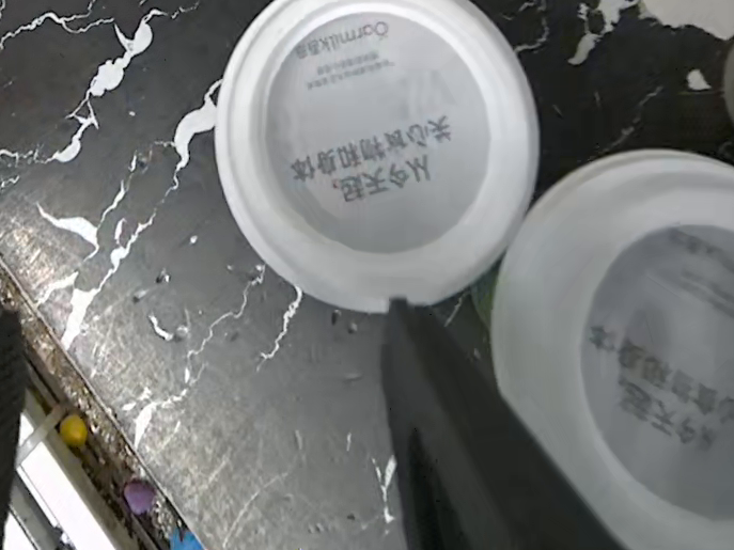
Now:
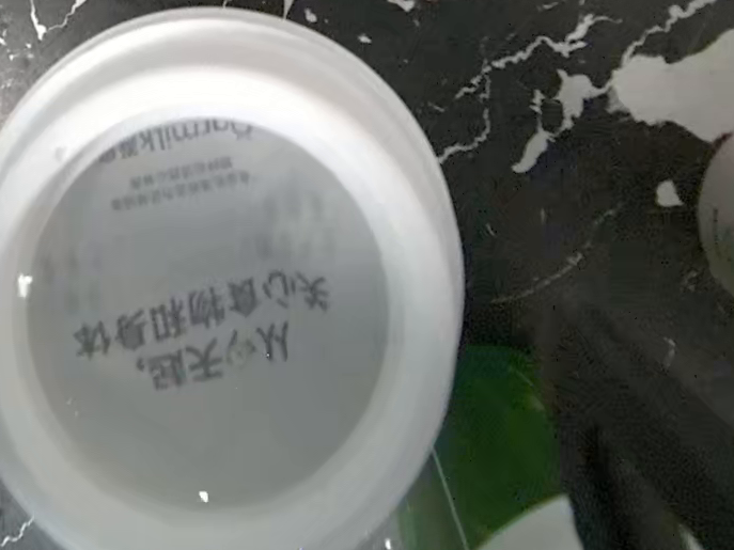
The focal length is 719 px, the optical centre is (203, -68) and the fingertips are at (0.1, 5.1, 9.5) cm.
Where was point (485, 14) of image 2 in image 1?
out of view
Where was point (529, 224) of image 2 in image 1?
[587, 104]
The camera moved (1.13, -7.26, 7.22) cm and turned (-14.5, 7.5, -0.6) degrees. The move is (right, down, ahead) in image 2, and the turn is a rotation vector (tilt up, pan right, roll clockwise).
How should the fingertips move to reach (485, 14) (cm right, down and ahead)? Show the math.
Match in image 1: out of view, so can't triangulate
Depth ≈ 17.1 cm
Right of the camera ≈ 6.7 cm
Down from the camera ≈ 1.8 cm
Offset = (right, down, depth) - fingertips = (6.7, 1.8, 17.1) - (0.1, 5.1, 9.5) = (6.6, -3.3, 7.6) cm
Between the fingers? no
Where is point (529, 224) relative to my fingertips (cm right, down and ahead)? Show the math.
Match in image 1: (587, 104)
Lens distortion: small
With the camera's turn undone = (587, 104) rotated by (14.5, -7.5, 0.6) degrees = (464, -83)
Shift in y = -83 - 224 = -307 px
Pixels from centre = -83 - (-68) = -15 px
Depth = (focal length * move down - pixels from centre * move ahead) / shift = (719 * (-7.26) - (-15) * 7.22) / (-307) = (-5219.94 - (-108.3)) / (-307) = -5111.64 / (-307) = 16.7 cm
Right of the camera ≈ 7.6 cm
Down from the camera ≈ 6.3 cm
Offset = (right, down, depth) - fingertips = (7.6, 6.3, 16.7) - (0.1, 5.1, 9.5) = (7.5, 1.2, 7.2) cm
Between the fingers? no
